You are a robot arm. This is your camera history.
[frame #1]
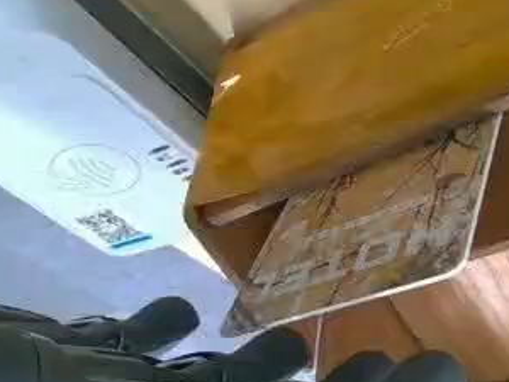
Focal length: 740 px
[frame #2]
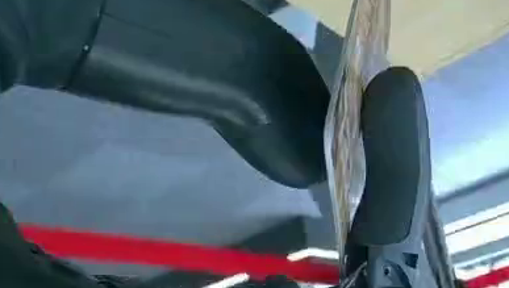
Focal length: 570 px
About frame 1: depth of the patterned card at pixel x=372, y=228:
13 centimetres
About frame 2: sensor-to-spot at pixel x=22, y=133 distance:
226 centimetres
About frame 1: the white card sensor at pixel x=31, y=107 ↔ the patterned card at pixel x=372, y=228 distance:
13 centimetres
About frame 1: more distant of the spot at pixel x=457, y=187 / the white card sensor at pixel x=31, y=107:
the white card sensor at pixel x=31, y=107
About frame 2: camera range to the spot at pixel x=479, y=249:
398 centimetres
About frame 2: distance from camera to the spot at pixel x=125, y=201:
291 centimetres
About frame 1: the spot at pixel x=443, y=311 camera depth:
23 centimetres
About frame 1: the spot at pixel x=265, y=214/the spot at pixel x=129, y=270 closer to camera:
the spot at pixel x=265, y=214
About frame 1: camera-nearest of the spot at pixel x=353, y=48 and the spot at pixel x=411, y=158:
the spot at pixel x=411, y=158
